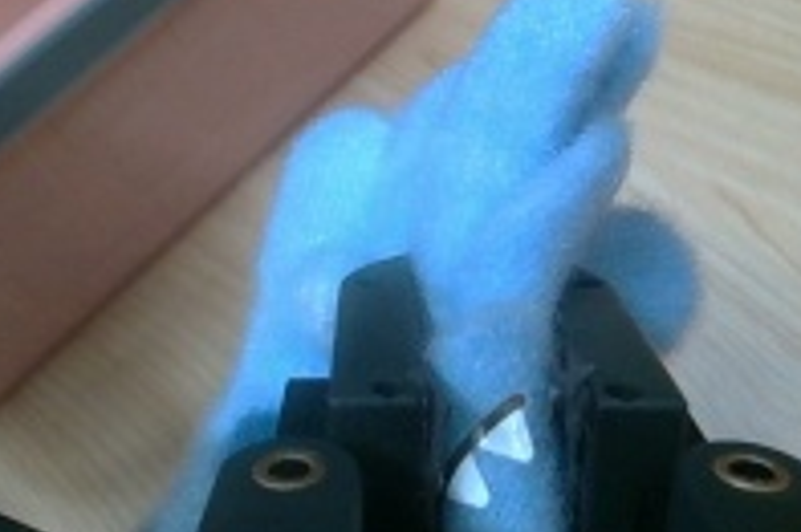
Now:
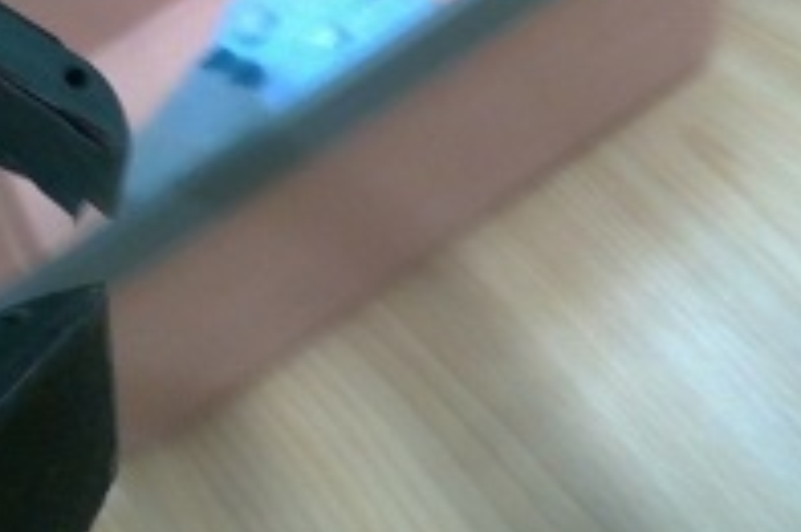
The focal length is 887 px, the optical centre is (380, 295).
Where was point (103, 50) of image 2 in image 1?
out of view
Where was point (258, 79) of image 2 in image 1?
hidden
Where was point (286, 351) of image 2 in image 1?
[103, 298]
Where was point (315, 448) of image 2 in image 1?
[136, 370]
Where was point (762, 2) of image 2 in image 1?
out of view
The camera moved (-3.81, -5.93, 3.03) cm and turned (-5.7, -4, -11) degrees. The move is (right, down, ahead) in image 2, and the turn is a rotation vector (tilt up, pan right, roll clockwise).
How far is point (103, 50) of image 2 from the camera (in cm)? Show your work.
In image 1: out of view, so can't triangulate
Depth by eye: about 35.6 cm
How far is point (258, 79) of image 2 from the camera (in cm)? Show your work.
In image 1: hidden, so can't triangulate
Depth by eye: about 28.1 cm
